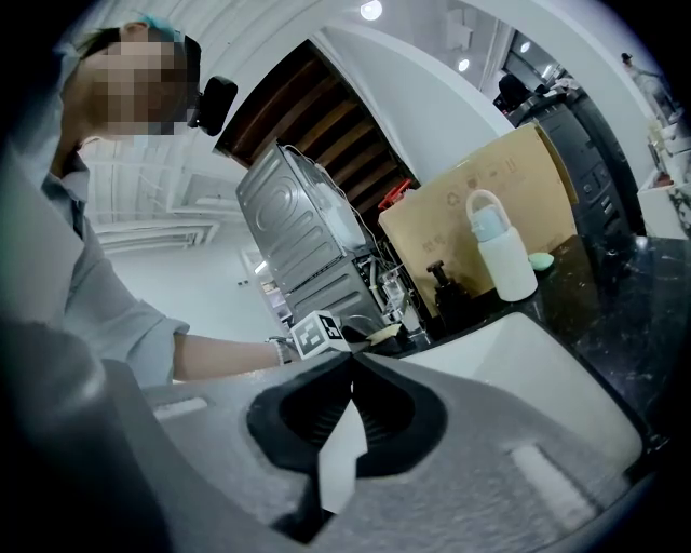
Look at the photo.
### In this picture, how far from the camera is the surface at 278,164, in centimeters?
approx. 78.4 cm

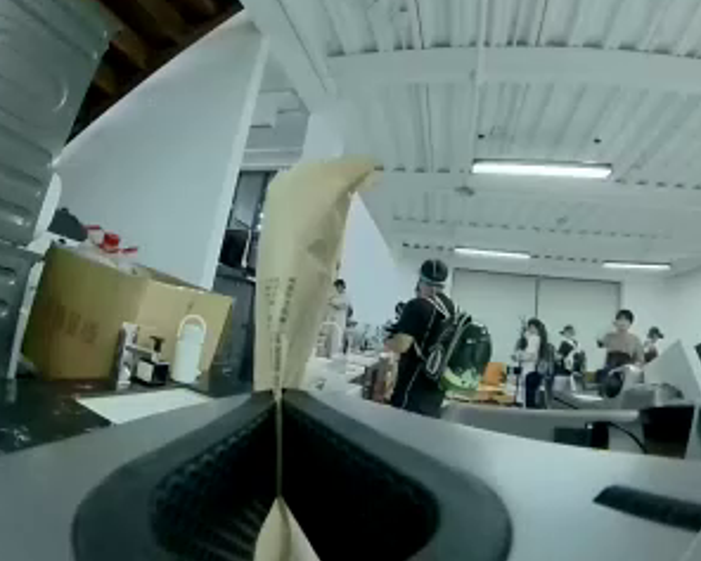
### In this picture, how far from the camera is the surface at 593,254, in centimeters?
approx. 457.1 cm

